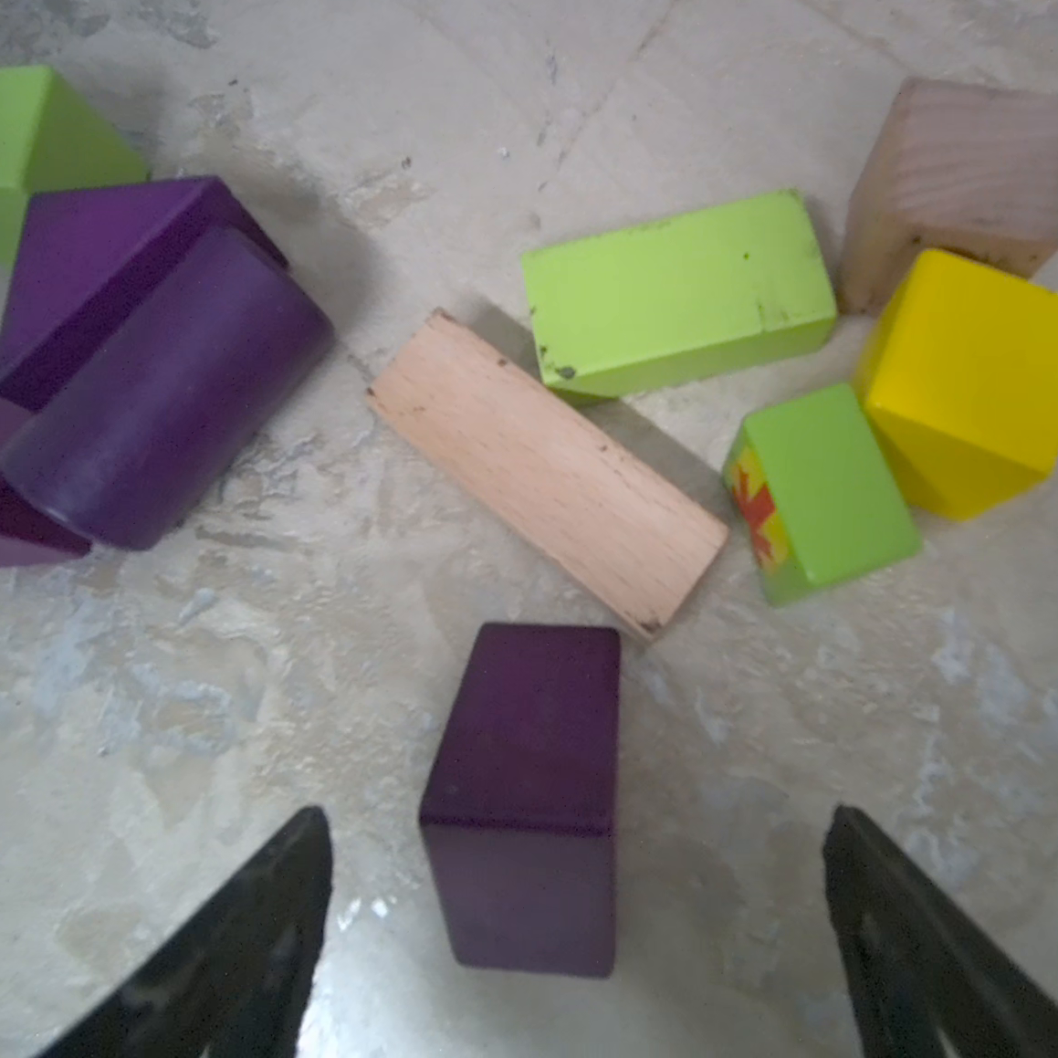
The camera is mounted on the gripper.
Question: Measured against the green block at (696, 295), does the purple wedge-like block at (519, 790) sit left or right in the frame?
Answer: Left.

Question: Given that the brown wooden cube at (964, 177) won't move, must the green block at (696, 295) go left or right to reach it?
Answer: Right.

Question: Along the camera's axes, how far is it from the purple cylinder at (136, 435) to the green block at (696, 295) in each of left/right, up/down and forward/back? (Unit: metres)
Answer: Right 0.107 meters, up 0.027 meters and forward 0.008 meters.

Question: Relative to the photo, should the purple wedge-like block at (519, 790) be pushed down or up so it arrives at the brown wooden cube at (964, 177)?
Answer: Up.

Question: Is the purple wedge-like block at (519, 790) narrow enough to fit between the fingers when they open to 0.043 meters?
Answer: Yes.

